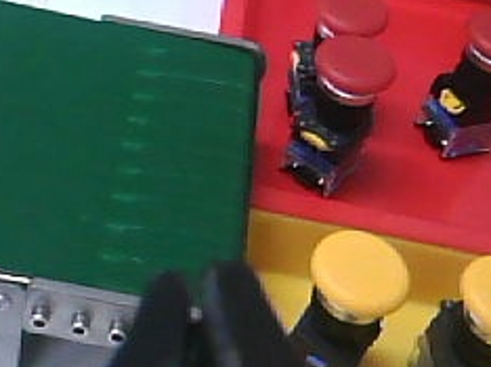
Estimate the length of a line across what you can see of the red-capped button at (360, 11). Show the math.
Physical span ≈ 3.5 cm
Edge pixels: (317, 11), (387, 11)
Apparent span = 387 − 317 = 70 px
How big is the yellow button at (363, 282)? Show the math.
Physical span ≈ 3.7 cm
Edge pixels: (338, 230), (381, 317)
Apparent span = √((381 − 338)² + (317 − 230)²) = 97 px
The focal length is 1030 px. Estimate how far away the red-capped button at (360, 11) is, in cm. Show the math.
Distance = focal length × physical span / apparent span = 1030 × 3.5 / 70 = 51.5 cm
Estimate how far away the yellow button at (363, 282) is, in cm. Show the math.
Distance = focal length × physical span / apparent span = 1030 × 3.7 / 97 = 39.3 cm
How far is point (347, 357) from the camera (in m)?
0.405
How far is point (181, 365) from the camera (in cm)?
9.0
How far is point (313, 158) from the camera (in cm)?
50.3
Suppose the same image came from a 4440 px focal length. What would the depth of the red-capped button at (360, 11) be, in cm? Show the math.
Distance = focal length × physical span / apparent span = 4440 × 3.5 / 70 = 222.0 cm
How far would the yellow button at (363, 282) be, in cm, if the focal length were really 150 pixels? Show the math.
Distance = focal length × physical span / apparent span = 150 × 3.7 / 97 = 5.7 cm
